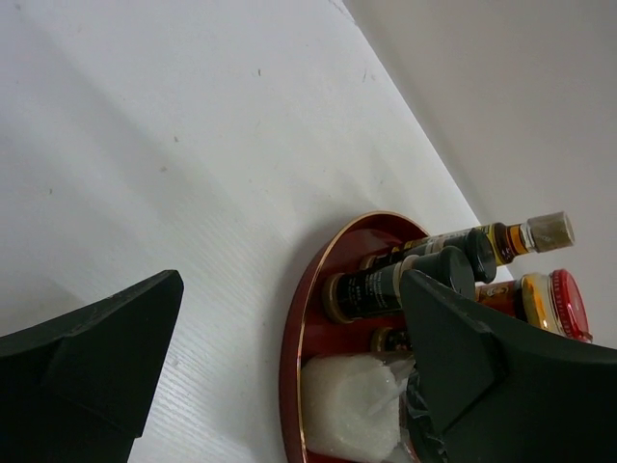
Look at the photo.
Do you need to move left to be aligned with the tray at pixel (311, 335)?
No.

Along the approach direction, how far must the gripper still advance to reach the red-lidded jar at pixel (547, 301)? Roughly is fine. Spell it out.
Seven centimetres.

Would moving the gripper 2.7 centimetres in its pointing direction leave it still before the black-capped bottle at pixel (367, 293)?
Yes.

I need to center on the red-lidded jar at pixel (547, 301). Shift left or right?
Right.

